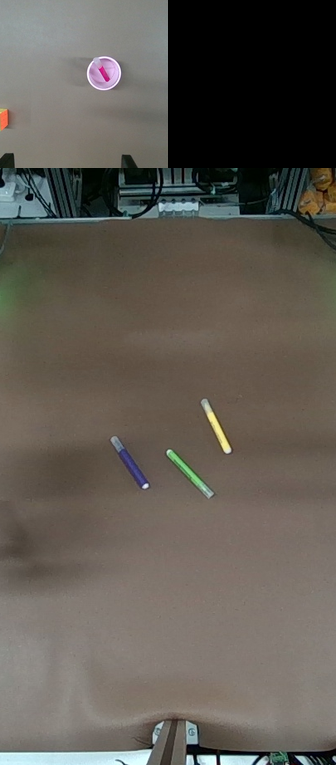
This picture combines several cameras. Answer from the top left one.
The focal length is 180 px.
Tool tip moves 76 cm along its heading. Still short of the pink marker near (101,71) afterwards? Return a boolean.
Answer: false
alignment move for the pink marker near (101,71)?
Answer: 7.1 cm right, then 10.3 cm up
